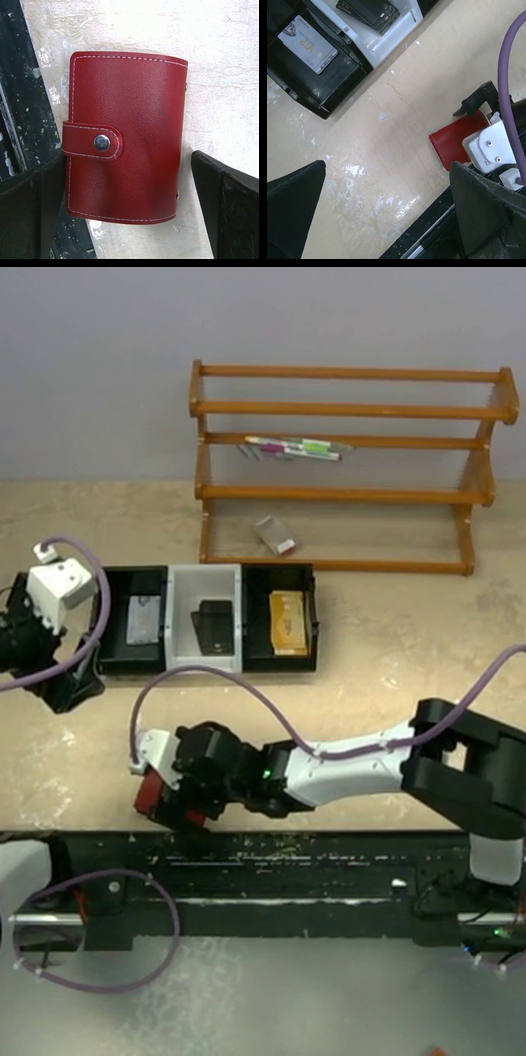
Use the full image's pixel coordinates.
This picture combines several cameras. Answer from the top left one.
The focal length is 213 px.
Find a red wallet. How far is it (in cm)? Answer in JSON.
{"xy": [128, 97], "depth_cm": 11.7}
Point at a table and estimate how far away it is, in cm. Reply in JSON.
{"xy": [236, 64], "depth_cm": 14.6}
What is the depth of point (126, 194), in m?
0.12
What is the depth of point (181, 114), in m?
0.13
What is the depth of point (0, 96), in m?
0.15
